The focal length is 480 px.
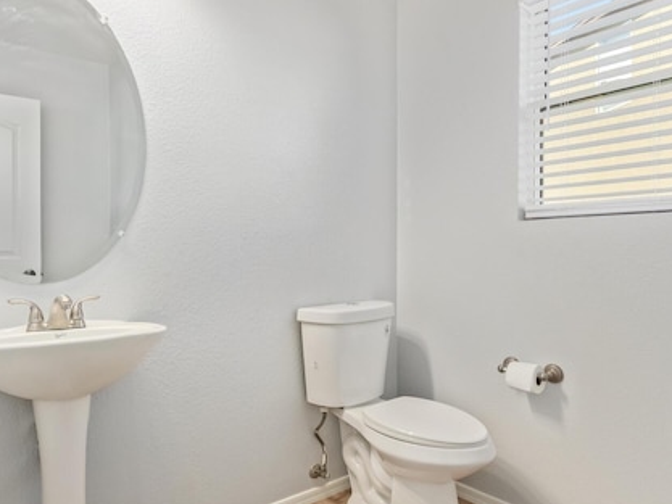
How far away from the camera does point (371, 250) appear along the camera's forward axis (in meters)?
2.25

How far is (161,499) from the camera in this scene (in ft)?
5.26

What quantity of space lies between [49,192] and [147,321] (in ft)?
1.65

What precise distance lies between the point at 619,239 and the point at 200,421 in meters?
1.59

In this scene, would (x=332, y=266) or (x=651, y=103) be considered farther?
(x=332, y=266)

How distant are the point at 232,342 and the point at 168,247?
435 mm

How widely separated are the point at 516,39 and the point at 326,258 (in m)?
1.16

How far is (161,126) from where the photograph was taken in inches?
62.9

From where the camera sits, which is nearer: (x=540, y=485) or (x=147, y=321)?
(x=147, y=321)

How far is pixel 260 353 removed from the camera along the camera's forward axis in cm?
186

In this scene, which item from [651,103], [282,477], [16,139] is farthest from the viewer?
[282,477]

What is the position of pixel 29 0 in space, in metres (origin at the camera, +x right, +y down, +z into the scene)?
(-0.90, -0.74, 1.37)

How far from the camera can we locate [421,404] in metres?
1.92

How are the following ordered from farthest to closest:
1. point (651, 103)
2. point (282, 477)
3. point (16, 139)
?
point (282, 477) > point (651, 103) > point (16, 139)

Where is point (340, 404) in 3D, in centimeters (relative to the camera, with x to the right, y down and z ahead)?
(2, 62, 191)

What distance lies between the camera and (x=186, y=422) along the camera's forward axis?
1.66 m

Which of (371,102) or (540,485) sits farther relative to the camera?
(371,102)

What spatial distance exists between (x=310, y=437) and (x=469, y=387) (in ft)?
2.35

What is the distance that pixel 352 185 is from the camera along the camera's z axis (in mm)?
2174

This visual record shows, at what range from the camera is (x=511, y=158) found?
1.93 m

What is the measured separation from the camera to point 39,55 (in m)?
1.41

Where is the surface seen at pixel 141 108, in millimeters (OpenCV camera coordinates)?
(-648, -474, 1554)

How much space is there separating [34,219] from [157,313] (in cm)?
47
